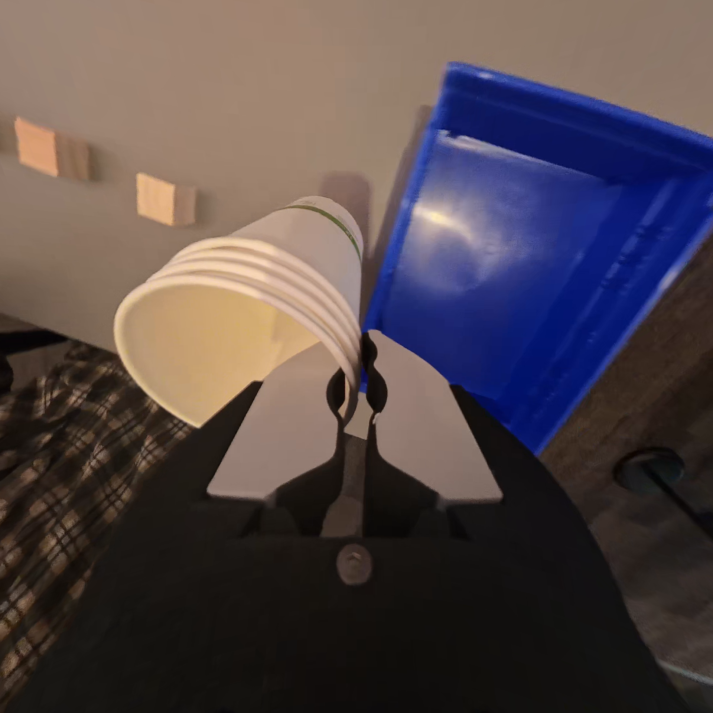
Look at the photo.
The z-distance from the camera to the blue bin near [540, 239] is 31.4 cm.
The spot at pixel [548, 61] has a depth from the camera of 25.7 cm.
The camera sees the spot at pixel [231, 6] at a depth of 26.6 cm.
